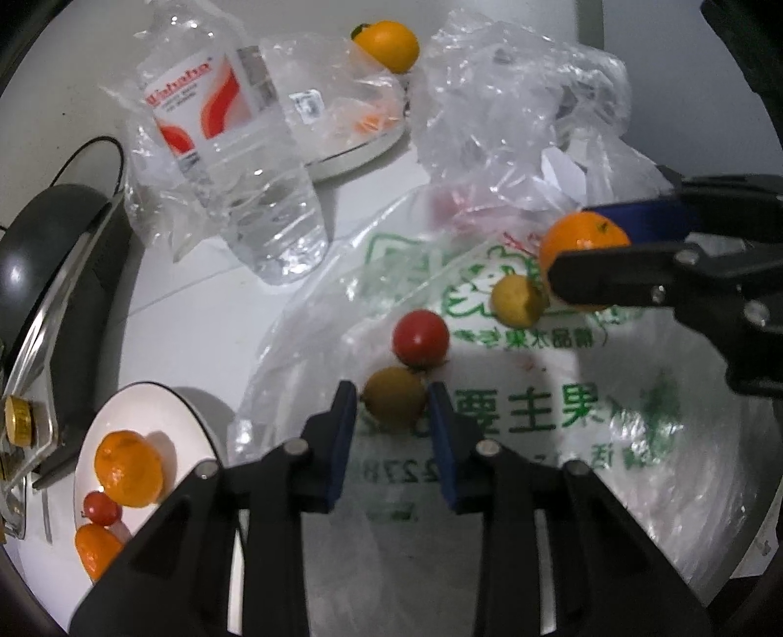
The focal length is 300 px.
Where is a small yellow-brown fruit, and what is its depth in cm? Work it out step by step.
Position in the image: (394, 398)
Edge pixels: (367, 380), (422, 415)
Apparent size = sqrt((422 - 367)**2 + (415 - 380)**2) = 65 px
Physical size ~ 2.7 cm
Distance from the camera = focal length * physical size / apparent size = 300 * 2.7 / 65 = 12.5 cm
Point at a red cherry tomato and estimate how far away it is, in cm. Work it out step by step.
Position in the image: (420, 337)
Edge pixels: (420, 309), (420, 370)
Apparent size = 370 - 309 = 61 px
Physical size ~ 2.7 cm
Distance from the camera = focal length * physical size / apparent size = 300 * 2.7 / 61 = 13.3 cm
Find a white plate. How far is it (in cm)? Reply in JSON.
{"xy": [142, 409], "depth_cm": 12.9}
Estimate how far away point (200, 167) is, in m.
0.117
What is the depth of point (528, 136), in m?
0.134
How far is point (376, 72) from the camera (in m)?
0.209
